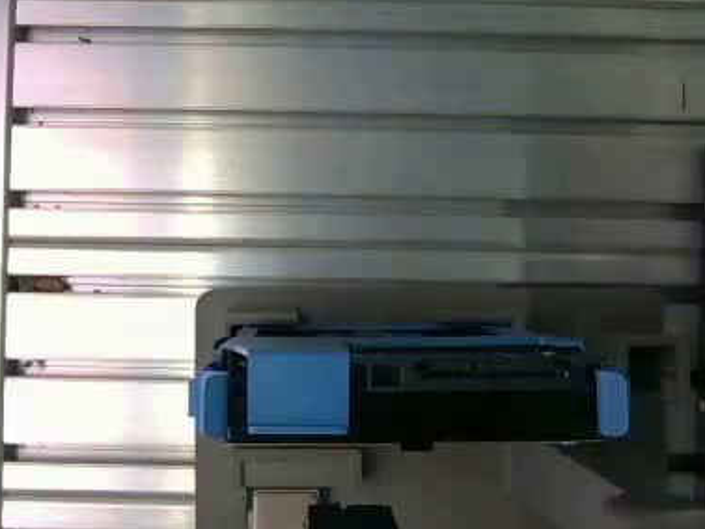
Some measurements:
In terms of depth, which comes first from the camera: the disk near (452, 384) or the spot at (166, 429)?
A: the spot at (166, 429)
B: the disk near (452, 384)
B: the disk near (452, 384)

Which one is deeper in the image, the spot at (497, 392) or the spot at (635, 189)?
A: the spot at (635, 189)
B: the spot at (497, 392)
A: the spot at (635, 189)

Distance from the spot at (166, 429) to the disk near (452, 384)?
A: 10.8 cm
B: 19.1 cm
B: 19.1 cm

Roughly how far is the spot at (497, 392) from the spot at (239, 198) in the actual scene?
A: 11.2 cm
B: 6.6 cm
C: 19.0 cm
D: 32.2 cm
C: 19.0 cm

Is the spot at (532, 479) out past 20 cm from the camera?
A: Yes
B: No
A: Yes

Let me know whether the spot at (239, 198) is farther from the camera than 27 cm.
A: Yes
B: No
A: Yes

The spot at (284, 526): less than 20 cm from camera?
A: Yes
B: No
B: No

